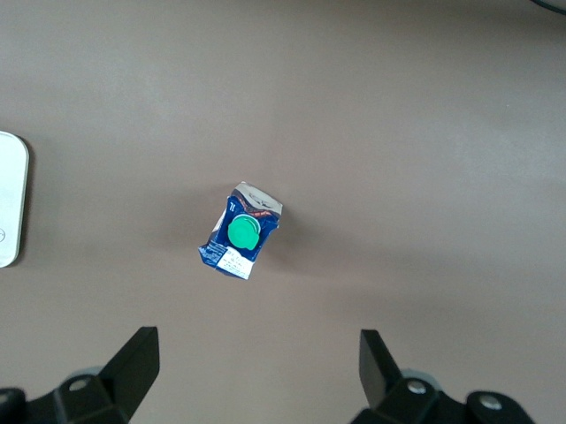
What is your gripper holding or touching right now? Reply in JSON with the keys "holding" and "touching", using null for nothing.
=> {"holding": null, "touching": null}
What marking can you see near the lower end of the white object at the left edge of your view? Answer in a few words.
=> A small circle
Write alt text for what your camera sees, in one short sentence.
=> A small blue and white carton with a green cap sits on a plain greyish surface beyond two open black gripper fingers.
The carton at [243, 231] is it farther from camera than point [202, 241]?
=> no
